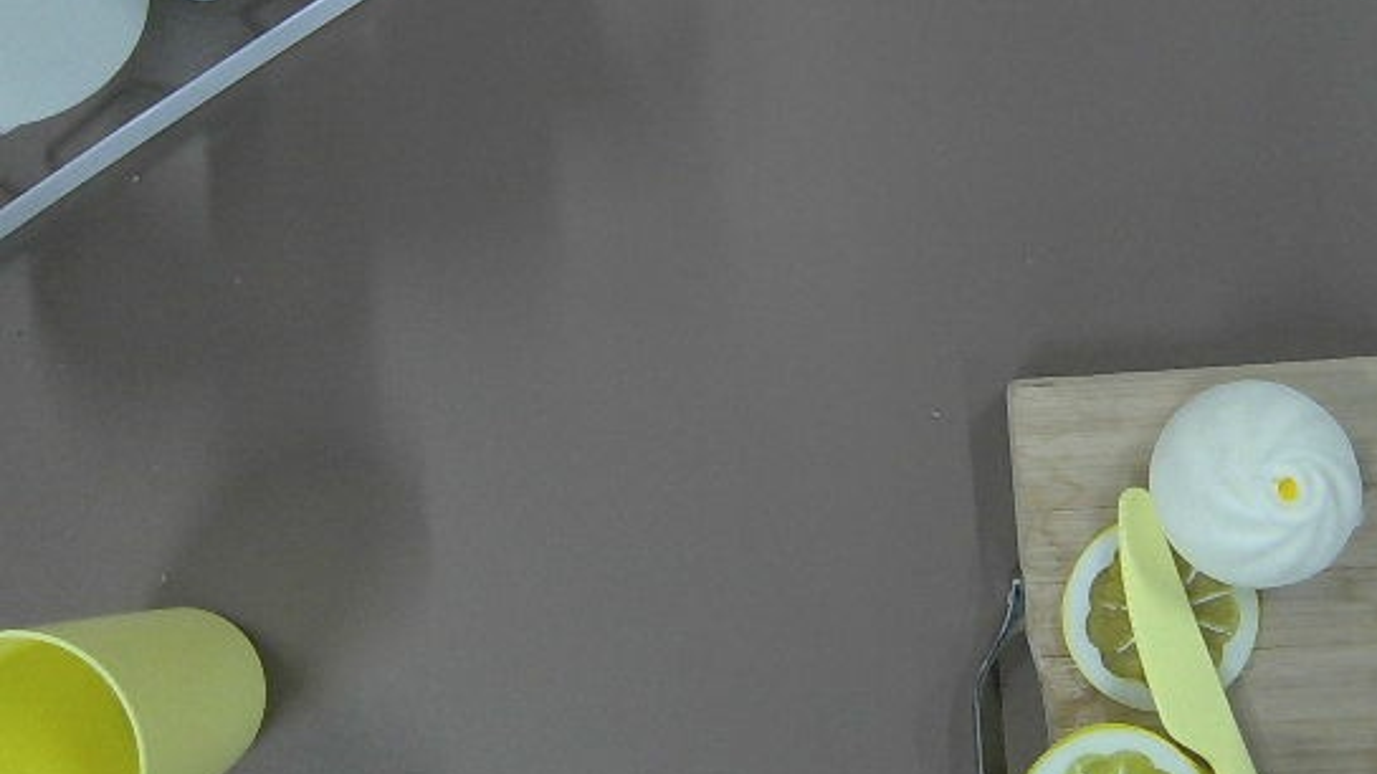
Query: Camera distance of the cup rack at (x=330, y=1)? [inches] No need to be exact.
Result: 16in
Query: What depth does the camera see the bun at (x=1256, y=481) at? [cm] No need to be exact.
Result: 32cm
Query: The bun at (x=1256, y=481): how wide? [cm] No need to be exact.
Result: 6cm
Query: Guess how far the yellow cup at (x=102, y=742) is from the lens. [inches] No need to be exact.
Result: 15in
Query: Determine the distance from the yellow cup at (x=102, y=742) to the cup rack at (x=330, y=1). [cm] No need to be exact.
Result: 25cm
